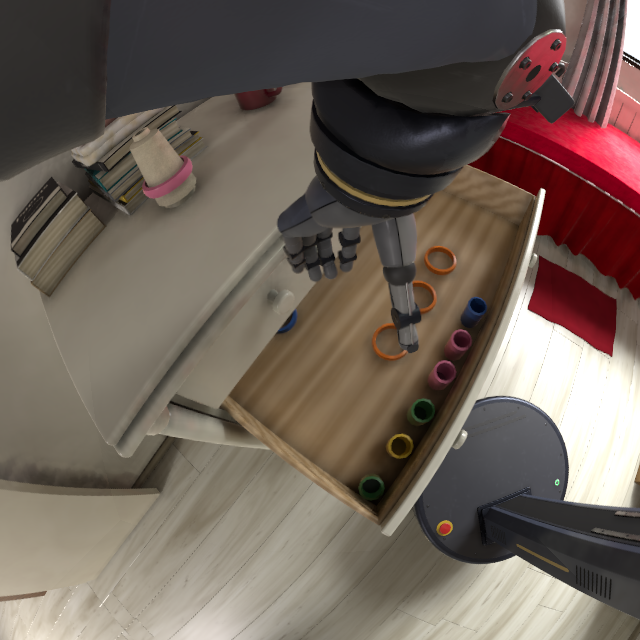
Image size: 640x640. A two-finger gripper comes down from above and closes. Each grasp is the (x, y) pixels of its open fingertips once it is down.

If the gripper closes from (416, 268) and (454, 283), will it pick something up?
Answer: No

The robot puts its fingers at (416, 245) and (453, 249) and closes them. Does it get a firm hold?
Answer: No

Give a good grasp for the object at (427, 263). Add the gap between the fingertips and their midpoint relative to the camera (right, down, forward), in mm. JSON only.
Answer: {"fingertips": [[420, 256], [458, 268]], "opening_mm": 90, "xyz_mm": [266, -128, 613]}

